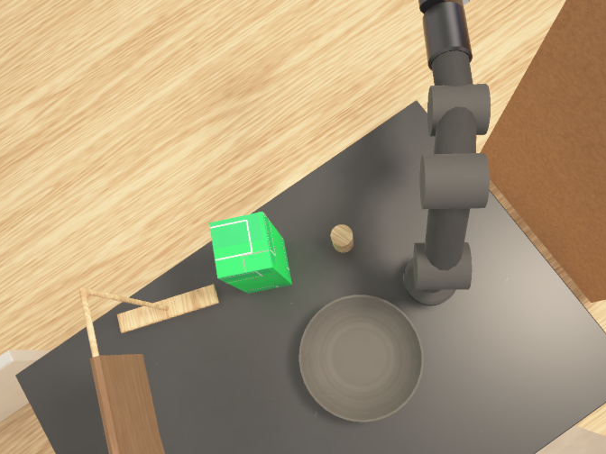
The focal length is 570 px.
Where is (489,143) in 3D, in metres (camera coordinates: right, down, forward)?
(0.538, -0.241, 1.656)

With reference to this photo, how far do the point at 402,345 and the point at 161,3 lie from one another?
171.9cm

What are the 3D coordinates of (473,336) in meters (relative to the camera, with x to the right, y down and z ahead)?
(0.253, 0.162, 0.849)

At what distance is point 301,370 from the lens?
0.83 metres

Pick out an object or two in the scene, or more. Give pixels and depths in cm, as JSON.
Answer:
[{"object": "bowl", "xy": [361, 358], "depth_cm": 85.6}, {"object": "cylinder", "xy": [342, 238], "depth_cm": 84.4}, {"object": "box", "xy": [250, 253], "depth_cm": 71.6}]

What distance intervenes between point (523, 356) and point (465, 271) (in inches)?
9.07

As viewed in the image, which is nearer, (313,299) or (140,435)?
(140,435)

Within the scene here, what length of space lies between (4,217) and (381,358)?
63.74 inches

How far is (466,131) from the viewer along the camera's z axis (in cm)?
63.9

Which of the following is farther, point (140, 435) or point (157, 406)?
point (157, 406)

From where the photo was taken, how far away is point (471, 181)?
1.940 feet

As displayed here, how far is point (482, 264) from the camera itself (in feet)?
2.85

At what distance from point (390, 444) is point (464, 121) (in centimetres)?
47.5

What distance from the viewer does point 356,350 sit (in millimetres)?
859

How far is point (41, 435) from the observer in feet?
5.92

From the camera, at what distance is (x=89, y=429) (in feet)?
2.89

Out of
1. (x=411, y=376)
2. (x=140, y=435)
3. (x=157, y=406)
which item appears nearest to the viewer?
(x=140, y=435)

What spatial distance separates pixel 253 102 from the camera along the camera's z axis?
6.447ft
